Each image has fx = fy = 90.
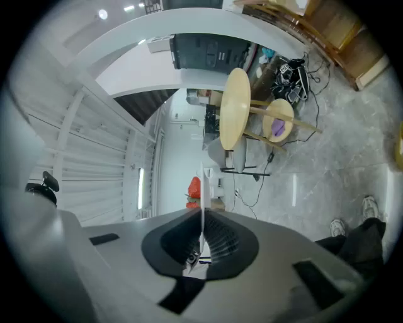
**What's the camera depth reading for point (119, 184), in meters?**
about 1.88 m

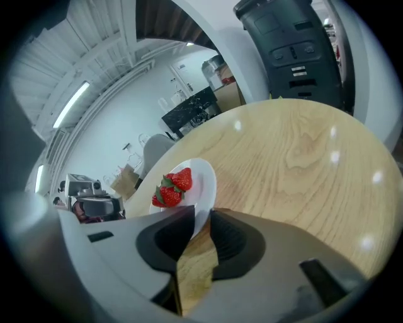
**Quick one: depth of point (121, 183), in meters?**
about 2.06 m

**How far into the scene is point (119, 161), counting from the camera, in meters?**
about 2.39 m

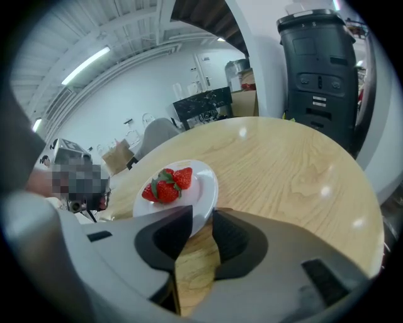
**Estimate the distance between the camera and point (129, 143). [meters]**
about 2.42 m

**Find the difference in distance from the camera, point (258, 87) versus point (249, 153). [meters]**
about 0.44 m

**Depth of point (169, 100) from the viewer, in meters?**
about 2.50 m

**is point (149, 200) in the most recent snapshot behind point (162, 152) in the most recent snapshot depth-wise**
nope

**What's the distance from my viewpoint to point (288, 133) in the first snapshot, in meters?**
about 0.54 m

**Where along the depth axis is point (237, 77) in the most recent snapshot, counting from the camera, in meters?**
about 1.08 m

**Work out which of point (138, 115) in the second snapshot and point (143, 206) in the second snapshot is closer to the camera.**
point (143, 206) in the second snapshot

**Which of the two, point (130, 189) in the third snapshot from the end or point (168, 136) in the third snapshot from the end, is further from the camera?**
point (168, 136) in the third snapshot from the end

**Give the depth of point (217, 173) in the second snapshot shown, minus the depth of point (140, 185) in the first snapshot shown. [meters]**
-2.10 m

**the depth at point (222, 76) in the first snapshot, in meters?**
about 1.18 m

